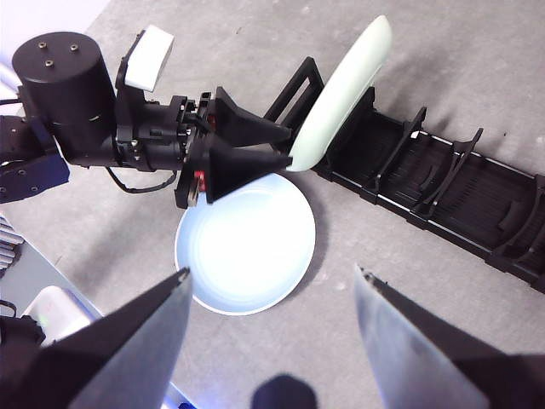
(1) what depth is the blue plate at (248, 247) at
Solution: 52.7cm
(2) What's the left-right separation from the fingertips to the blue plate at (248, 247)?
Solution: Left by 4.2cm
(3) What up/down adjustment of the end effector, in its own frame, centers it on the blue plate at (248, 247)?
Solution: Down by 17.5cm
